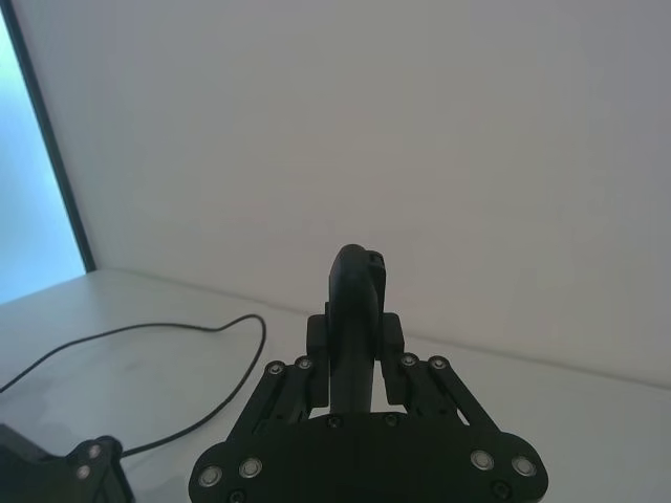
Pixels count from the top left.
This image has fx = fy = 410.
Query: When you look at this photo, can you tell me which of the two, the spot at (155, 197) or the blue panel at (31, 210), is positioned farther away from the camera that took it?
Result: the blue panel at (31, 210)
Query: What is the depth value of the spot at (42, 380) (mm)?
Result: approx. 512 mm
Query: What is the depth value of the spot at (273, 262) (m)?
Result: approx. 0.635 m
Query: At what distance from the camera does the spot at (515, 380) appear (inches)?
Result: approx. 17.4 in
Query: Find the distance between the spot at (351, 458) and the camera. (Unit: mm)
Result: approx. 102 mm
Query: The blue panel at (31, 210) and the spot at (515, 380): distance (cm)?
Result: approx. 94.9 cm
